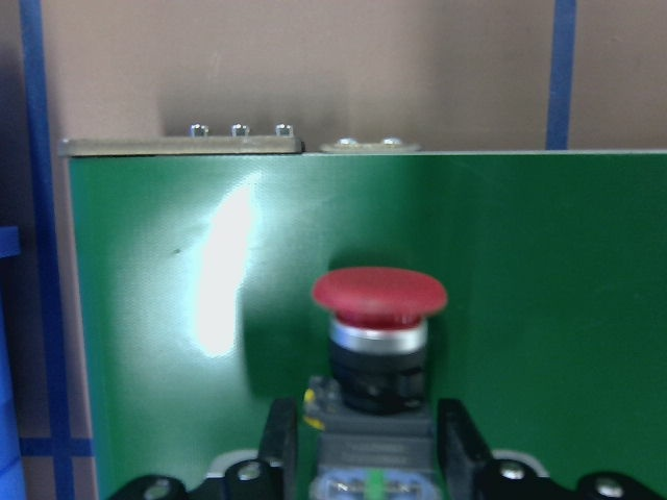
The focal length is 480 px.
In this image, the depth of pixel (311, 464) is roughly 171 mm.
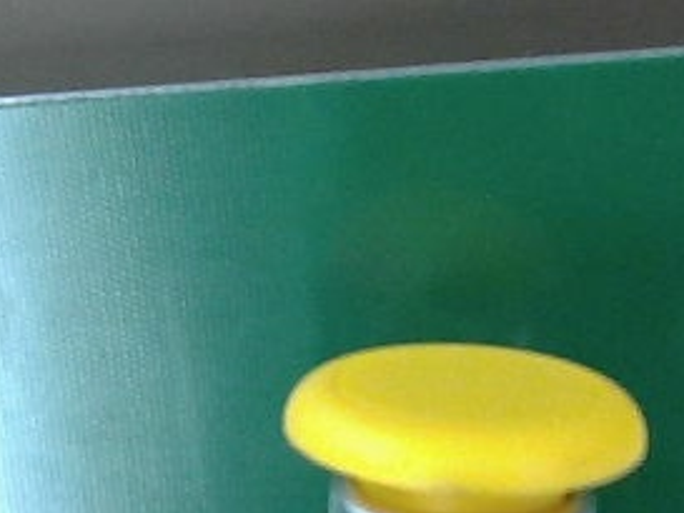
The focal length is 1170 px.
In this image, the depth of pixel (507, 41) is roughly 256 mm.
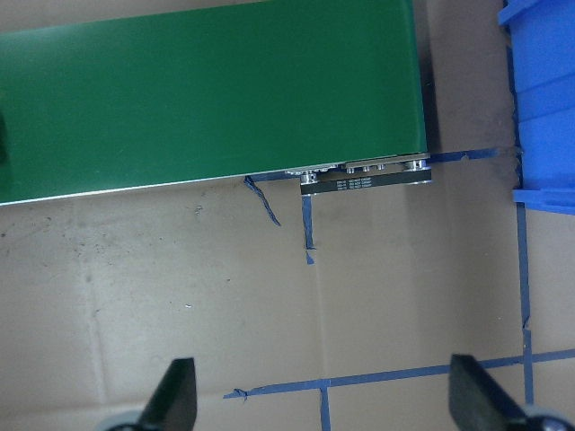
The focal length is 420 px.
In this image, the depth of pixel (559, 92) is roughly 381 mm.
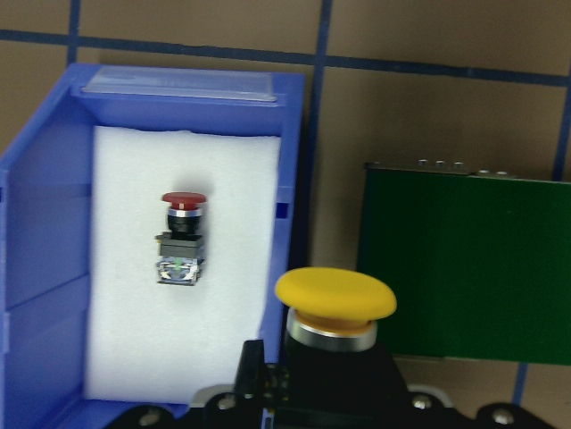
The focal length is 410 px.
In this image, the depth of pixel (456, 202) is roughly 334 mm.
